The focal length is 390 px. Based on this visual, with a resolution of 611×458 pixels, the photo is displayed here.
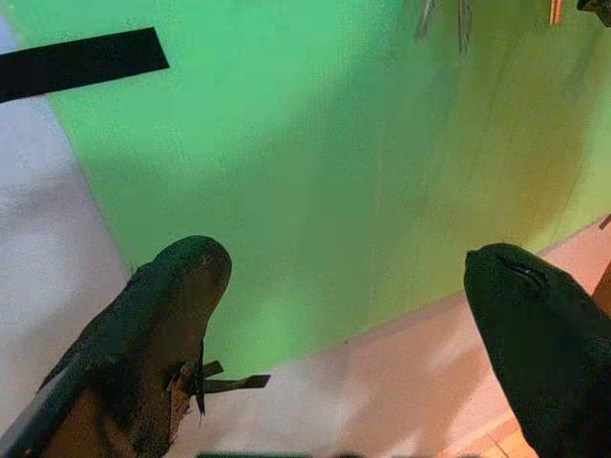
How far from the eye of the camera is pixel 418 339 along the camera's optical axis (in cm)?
44.6

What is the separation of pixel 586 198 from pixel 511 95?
0.22 metres

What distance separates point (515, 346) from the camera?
78mm

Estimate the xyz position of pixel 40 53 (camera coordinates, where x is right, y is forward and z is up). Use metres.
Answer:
(-0.114, 0.164, 0.074)

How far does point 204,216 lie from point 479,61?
0.21 metres

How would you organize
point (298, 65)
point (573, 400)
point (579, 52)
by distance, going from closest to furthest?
point (573, 400), point (298, 65), point (579, 52)

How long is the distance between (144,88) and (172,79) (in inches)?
0.54

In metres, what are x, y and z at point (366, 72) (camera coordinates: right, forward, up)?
(0.034, 0.232, 0.093)

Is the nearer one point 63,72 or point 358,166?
point 63,72

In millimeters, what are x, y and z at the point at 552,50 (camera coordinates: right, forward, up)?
(179, 284, 131)

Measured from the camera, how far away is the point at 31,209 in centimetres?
19.7

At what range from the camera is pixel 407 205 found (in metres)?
0.31

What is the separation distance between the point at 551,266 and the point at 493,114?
253 mm

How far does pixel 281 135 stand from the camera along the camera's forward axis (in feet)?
0.76

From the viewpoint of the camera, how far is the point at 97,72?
0.18 m

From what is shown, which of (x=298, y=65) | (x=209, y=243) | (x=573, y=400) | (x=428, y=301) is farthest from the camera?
(x=428, y=301)

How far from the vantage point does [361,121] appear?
0.25 metres

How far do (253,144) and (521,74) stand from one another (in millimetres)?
207

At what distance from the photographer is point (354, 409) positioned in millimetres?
481

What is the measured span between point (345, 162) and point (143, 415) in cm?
21.8

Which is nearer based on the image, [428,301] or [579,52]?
[579,52]

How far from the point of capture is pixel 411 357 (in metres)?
0.47

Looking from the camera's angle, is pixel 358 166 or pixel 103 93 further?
pixel 358 166
